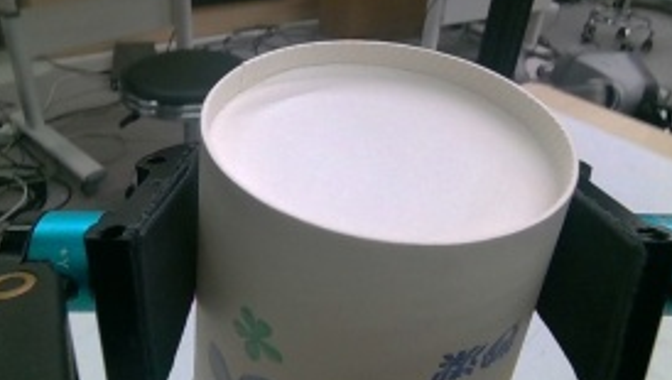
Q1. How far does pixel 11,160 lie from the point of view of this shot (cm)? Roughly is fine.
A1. I'd say 159 cm.

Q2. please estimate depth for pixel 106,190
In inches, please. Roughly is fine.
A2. 59 in.

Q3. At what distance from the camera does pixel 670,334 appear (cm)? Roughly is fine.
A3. Somewhere near 38 cm.

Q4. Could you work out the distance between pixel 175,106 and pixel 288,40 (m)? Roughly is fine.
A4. That's roughly 1.65 m.

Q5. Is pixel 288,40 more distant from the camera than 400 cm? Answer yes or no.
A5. no

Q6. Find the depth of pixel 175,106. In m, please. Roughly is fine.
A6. About 1.12 m.

